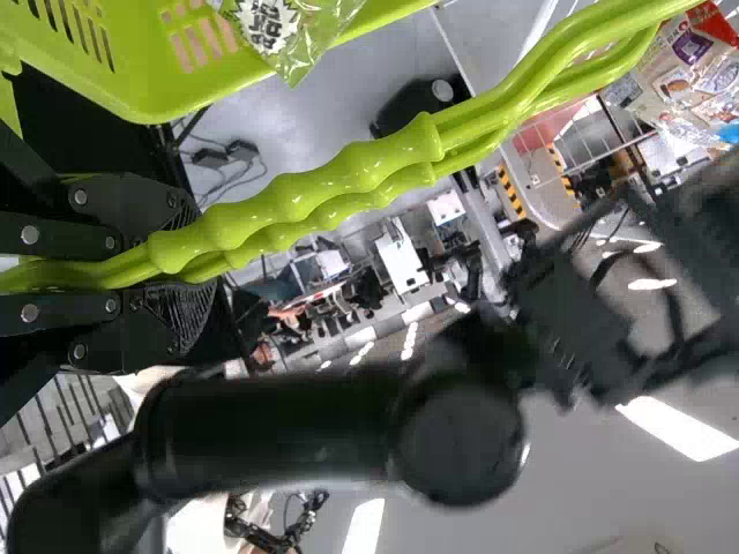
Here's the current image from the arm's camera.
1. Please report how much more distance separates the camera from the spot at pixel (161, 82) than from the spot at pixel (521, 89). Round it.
Close to 10 in.
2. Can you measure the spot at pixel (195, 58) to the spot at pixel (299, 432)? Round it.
I get 12 in.
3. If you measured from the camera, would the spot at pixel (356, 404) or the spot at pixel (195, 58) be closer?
I'd say the spot at pixel (356, 404).
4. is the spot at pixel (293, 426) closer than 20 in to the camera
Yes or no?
yes
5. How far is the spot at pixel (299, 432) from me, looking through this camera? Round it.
Maybe 11 in.
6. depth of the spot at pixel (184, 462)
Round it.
Around 11 in.
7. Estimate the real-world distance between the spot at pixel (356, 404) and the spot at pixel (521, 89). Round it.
They're about 8 in apart.
